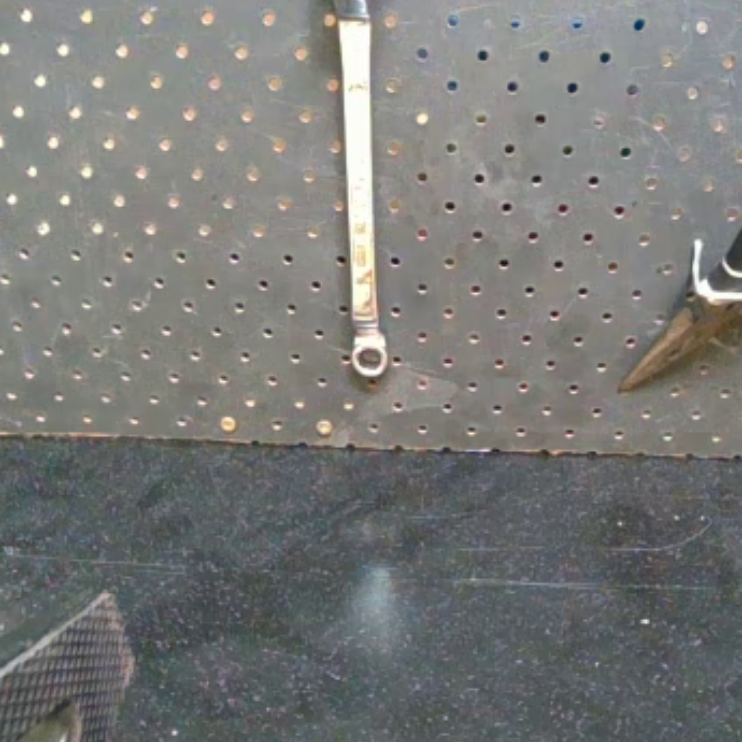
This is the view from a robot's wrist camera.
teleop check: sideways distance from claw to the wrench at (353, 179)?
(A) right by 6 centimeters (B) left by 6 centimeters

B

I'd like the distance from the camera to the wrench at (353, 179).
(A) 14 centimeters (B) 31 centimeters (C) 149 centimeters (D) 68 centimeters

B

